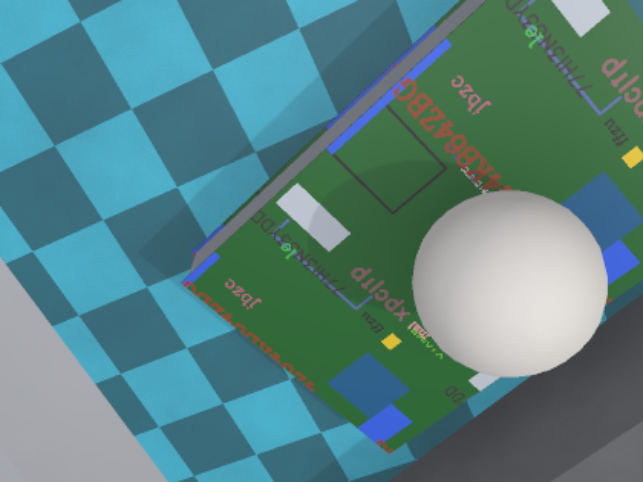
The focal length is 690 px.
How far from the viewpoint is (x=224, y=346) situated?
13.17 inches

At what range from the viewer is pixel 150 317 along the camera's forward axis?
0.327 meters

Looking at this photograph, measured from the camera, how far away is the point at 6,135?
0.286m

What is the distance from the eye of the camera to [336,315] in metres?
0.294

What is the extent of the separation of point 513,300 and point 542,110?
0.262 ft

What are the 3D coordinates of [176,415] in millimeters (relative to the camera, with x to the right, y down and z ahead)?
(-75, 91, 354)

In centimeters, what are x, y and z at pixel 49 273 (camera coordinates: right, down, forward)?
(-12.7, 1.5, 31.5)

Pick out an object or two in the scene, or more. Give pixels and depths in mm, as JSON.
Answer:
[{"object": "bin", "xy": [550, 429], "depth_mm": 312}, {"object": "book", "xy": [450, 135], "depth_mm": 259}, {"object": "ball", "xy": [510, 283], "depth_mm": 217}]

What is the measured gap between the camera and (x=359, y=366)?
12.06 inches

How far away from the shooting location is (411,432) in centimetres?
32.3

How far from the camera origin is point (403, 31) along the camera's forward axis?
269 mm

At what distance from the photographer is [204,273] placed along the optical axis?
0.284 meters
